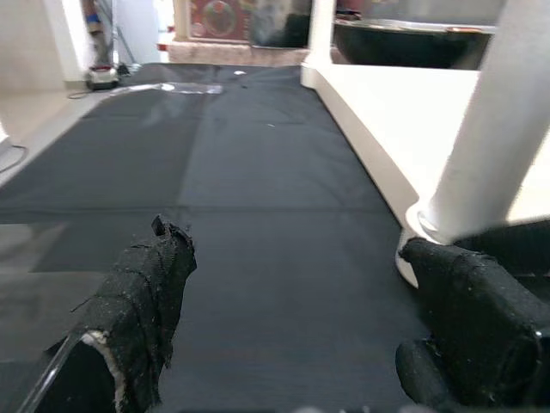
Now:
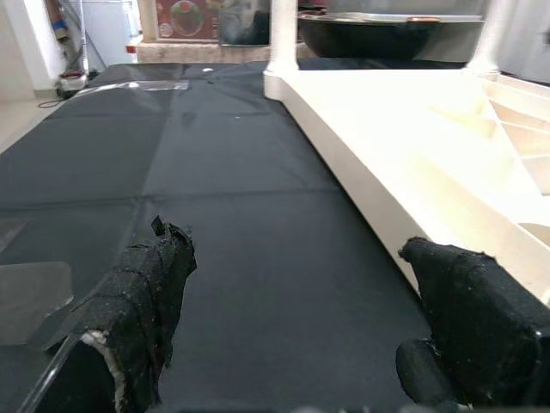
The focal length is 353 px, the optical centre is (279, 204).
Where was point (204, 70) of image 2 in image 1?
[236, 72]
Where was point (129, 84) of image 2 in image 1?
[163, 86]
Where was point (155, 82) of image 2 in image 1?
[188, 84]
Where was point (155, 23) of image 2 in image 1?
[188, 22]
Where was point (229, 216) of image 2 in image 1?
[266, 233]
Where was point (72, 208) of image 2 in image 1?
[108, 215]
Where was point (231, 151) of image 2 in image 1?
[266, 161]
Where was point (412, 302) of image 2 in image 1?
hidden
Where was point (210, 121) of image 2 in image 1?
[243, 128]
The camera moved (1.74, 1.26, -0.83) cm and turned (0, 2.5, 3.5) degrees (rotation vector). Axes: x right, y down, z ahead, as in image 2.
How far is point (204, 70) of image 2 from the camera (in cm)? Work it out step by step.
Match in image 1: (236, 72)
Lens distortion: small
Without the rotation = (236, 72) rotated by (0, -2.5, -3.5) degrees = (212, 74)
Disparity in x = 212 − 204 = 8 px, too small to triangulate
Depth ≈ 66.2 cm
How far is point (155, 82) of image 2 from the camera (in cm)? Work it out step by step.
Match in image 1: (188, 84)
Lens distortion: small
Without the rotation = (188, 84) rotated by (0, -2.5, -3.5) degrees = (164, 89)
Disparity in x = 164 − 155 = 9 px, too small to triangulate
Depth ≈ 56.8 cm
